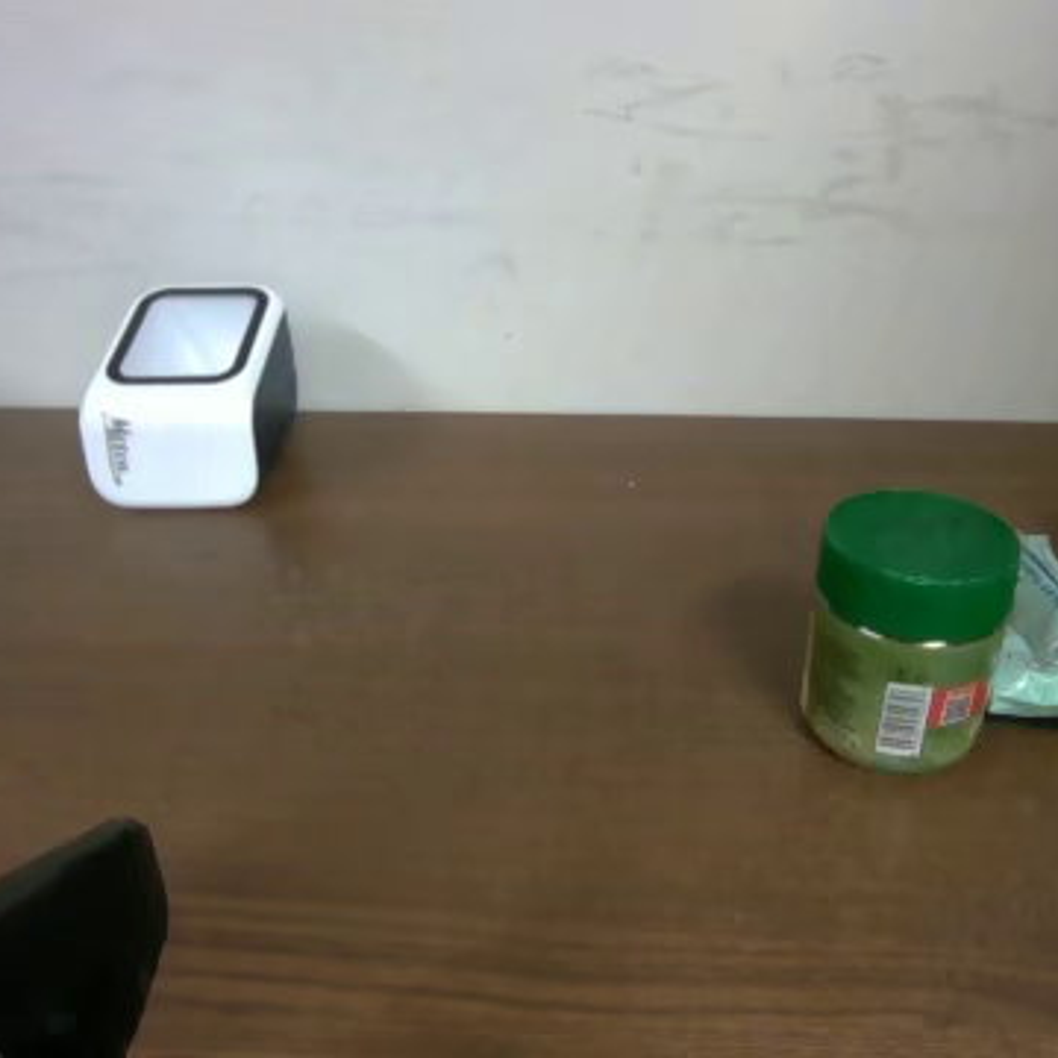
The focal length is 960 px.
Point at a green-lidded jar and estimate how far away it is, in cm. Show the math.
Position in the image: (918, 562)
Edge pixels: (881, 769), (931, 494)
Apparent size = √((931 - 881)² + (769 - 494)²) = 280 px
Actual size ≈ 10.0 cm
Distance = focal length × actual size / apparent size = 960 × 10.0 / 280 = 34.3 cm
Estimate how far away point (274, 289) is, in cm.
60.1
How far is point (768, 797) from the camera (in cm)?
33.8
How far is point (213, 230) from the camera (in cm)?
58.3
